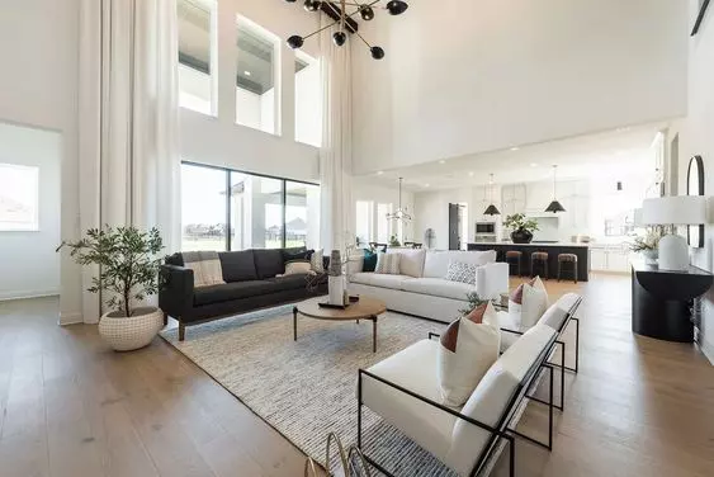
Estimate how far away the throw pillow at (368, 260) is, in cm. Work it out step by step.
Opposite edges: (370, 249), (368, 272)
Physical span: about 40.0 cm
Span in the image = sqrt((370 - 368)^2 + (272 - 249)^2) = 23 px
Focal length: about 310 px
Depth = focal length * physical span / span in the image = 310 * 40.0 / 23 = 539.1 cm
